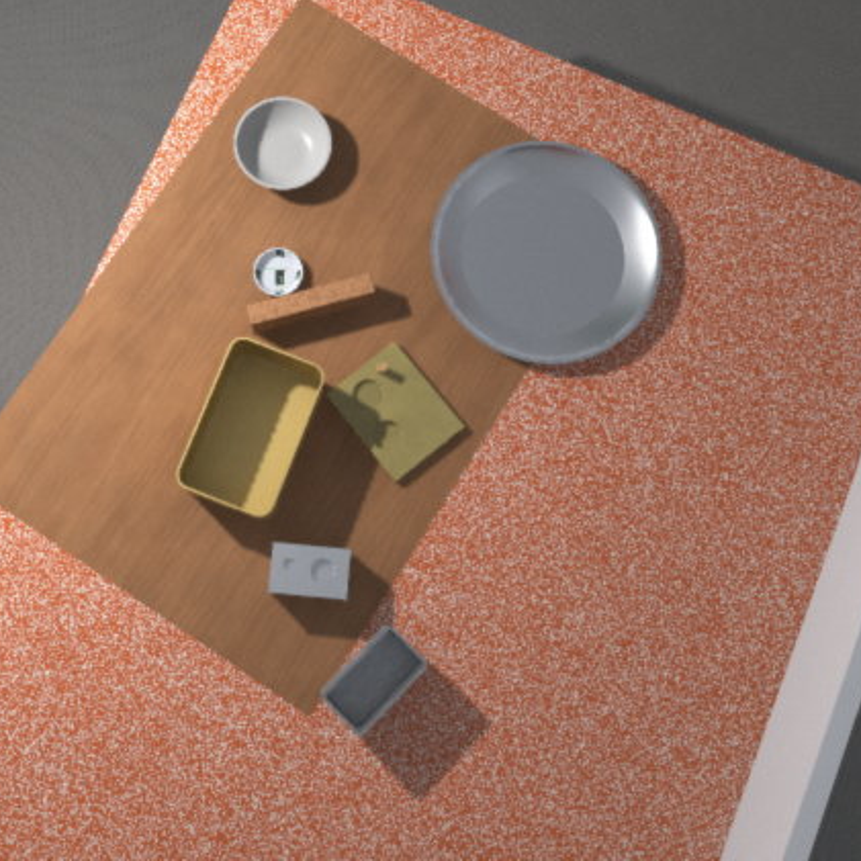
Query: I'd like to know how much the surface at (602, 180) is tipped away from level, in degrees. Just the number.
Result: 30
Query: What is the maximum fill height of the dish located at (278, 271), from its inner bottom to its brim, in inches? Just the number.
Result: 0.4
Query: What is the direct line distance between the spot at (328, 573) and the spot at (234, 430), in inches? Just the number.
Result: 6.8
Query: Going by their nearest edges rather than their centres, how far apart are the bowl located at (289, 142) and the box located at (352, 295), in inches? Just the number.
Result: 4.3
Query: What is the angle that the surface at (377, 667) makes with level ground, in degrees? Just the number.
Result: 0
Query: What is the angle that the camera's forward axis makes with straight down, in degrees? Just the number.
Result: 10
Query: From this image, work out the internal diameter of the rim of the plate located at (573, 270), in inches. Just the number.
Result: 9.0
